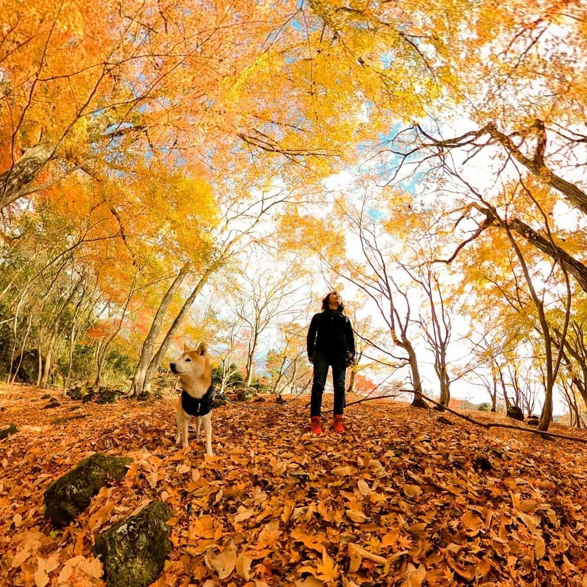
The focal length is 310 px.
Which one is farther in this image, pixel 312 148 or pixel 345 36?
pixel 312 148

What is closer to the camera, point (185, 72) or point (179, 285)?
point (185, 72)

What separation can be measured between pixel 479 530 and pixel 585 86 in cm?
488

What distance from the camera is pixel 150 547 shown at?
88.9 inches

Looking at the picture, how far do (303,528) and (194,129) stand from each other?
29.1 feet

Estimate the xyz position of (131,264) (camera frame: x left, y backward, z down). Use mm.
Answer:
(5385, -10289, -968)

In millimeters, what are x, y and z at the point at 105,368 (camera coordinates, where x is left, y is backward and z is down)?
(11653, -19172, 4638)

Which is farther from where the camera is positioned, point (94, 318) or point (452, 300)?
point (94, 318)

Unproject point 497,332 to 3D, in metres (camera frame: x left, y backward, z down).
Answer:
(-8.91, -13.49, 1.70)

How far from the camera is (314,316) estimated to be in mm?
4480

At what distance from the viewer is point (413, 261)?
9805 mm

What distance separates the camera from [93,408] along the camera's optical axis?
7543 millimetres

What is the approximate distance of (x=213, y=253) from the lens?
9.15m

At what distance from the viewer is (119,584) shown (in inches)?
81.5

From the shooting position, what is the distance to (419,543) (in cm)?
220

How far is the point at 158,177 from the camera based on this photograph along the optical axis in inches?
335

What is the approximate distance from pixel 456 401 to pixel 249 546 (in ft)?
112

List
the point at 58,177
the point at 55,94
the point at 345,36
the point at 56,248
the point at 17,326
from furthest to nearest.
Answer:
the point at 17,326 → the point at 56,248 → the point at 58,177 → the point at 55,94 → the point at 345,36

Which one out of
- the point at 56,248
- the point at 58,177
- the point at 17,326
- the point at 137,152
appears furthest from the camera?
the point at 17,326

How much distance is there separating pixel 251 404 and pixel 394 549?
604 centimetres

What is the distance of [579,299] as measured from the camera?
8695 millimetres

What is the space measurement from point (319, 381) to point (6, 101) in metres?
7.09

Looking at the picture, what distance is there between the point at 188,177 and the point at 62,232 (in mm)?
6044
